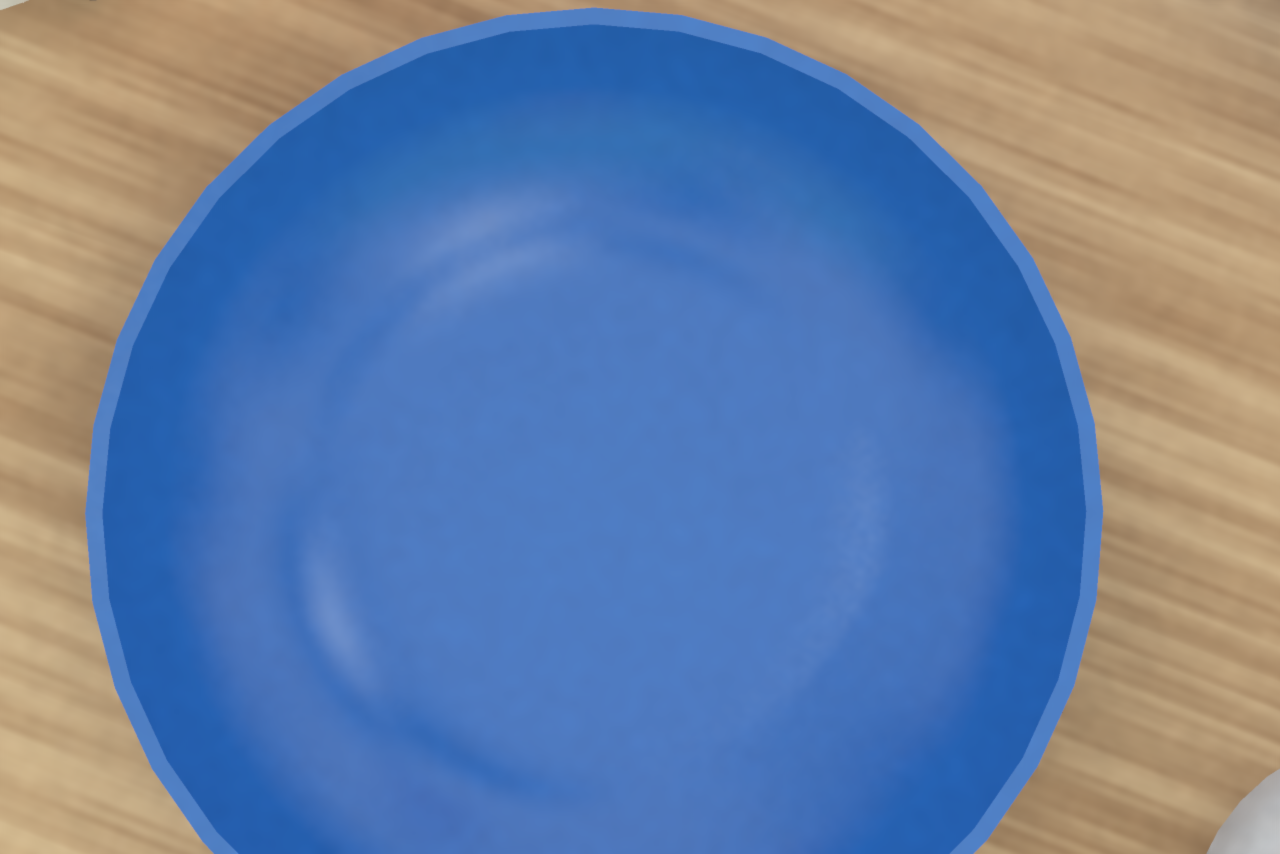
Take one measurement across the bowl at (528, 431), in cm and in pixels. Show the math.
Actual size ≈ 17.6 cm
Opposite edges: (93, 431), (1094, 431)
Size in the image = 1094 - 93 = 1001 px
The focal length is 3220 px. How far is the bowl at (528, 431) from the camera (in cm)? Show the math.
Depth = focal length * actual size / size in the image = 3220 * 17.6 / 1001 = 56.6 cm
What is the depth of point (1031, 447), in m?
0.58
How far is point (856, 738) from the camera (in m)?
0.59
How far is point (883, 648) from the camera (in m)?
0.60
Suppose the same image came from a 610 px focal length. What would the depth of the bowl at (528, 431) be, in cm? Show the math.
Depth = focal length * actual size / size in the image = 610 * 17.6 / 1001 = 10.7 cm
